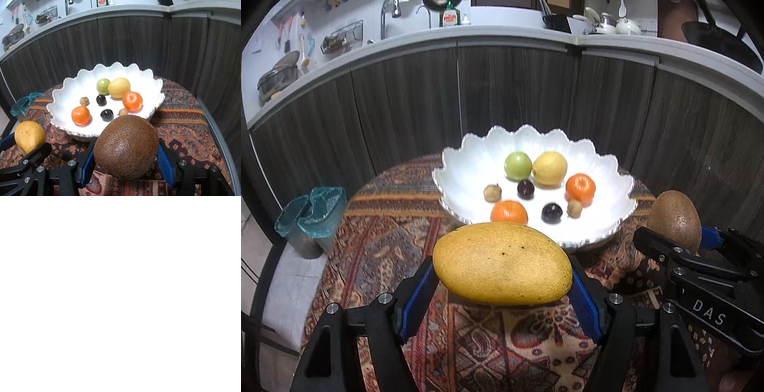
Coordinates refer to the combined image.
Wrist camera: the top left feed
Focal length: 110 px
When the rough brown round fruit at pixel (126, 147) and the bowl at pixel (64, 88) are compared by distance to the camera, the closer is the rough brown round fruit.
The Euclidean distance from pixel (187, 178) to the bowl at pixel (64, 88) measures 13.6in.
In this image, the depth of pixel (89, 155) is roughly 3.3in.
The estimated distance from the rough brown round fruit at pixel (126, 147) to pixel (49, 96) is 16.8in.
Pixel (87, 153) appears at a camera distance of 3.3in.
The camera is separated from pixel (34, 108) by 13.3in.
The z-distance from the camera to pixel (103, 27) is 23.9in.
